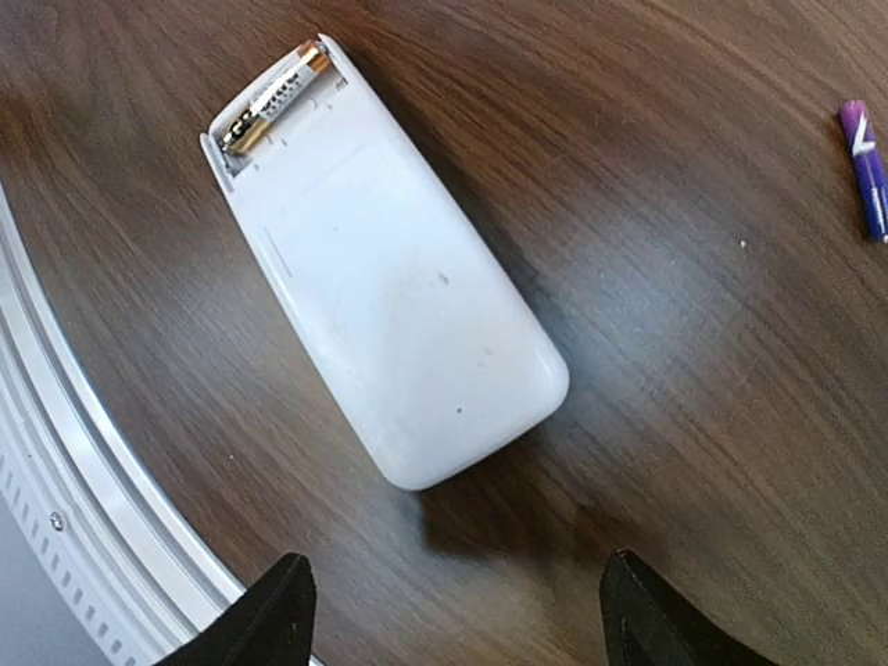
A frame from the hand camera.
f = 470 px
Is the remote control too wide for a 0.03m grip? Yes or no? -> yes
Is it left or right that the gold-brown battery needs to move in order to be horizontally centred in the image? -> right
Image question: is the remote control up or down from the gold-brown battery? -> down
